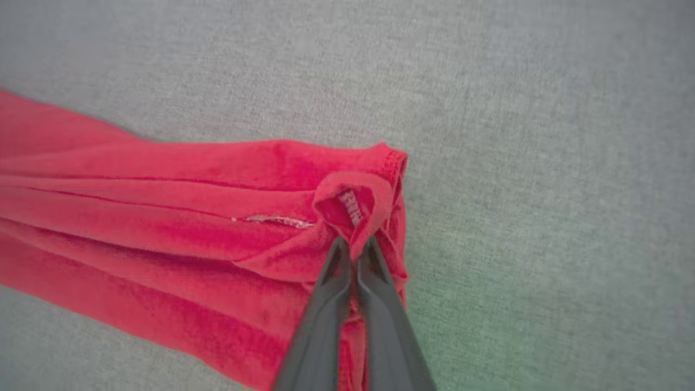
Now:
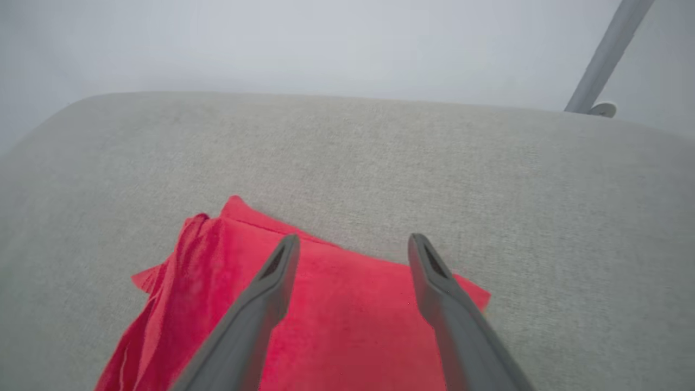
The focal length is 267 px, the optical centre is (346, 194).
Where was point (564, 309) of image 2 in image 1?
[608, 208]
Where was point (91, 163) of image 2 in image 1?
out of view
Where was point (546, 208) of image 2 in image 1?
[607, 59]
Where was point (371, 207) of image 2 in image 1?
[333, 51]
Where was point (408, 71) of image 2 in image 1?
out of view
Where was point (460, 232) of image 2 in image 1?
[469, 91]
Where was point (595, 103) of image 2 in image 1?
out of view
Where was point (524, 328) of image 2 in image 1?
[544, 233]
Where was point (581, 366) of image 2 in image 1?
[615, 288]
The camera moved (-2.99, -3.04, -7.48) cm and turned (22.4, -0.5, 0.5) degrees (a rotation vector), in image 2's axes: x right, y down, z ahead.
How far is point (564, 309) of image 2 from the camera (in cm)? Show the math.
Same point in image 1: (608, 208)
Lens distortion: too large to triangulate
Estimated depth ≈ 18.4 cm
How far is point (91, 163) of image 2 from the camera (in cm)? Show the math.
Same point in image 1: out of view, so can't triangulate
Estimated depth ≈ 35.8 cm
